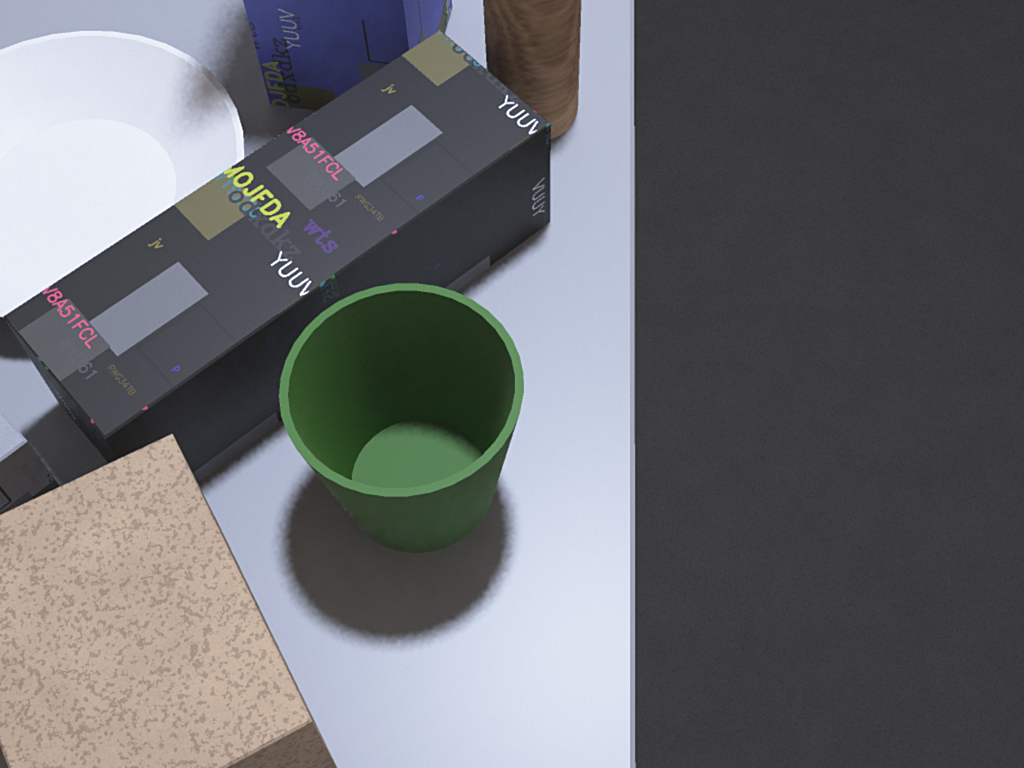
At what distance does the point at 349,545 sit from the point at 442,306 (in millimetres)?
101

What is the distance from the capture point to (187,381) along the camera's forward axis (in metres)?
0.48

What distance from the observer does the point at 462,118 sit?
0.53 m

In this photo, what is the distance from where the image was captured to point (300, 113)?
2.041 ft

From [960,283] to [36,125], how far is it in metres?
1.29

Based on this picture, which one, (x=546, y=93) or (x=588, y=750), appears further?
(x=546, y=93)

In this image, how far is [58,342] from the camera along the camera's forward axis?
48.6cm

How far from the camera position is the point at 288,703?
1.345 ft

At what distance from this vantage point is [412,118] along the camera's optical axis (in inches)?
21.02

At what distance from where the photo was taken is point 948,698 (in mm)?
1403

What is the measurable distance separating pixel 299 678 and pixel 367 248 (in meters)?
0.16

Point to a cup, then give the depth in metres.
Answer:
[405, 410], 0.533 metres

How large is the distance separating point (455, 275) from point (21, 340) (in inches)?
6.73

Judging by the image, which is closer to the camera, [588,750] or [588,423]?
[588,750]

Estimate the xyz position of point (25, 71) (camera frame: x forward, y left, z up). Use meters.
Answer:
(0.613, 0.219, 0.141)

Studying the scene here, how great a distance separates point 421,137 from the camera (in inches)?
20.84

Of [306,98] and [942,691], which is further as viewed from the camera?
[942,691]

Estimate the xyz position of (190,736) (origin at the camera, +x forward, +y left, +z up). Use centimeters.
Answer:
(40.6, 9.6, -10.5)
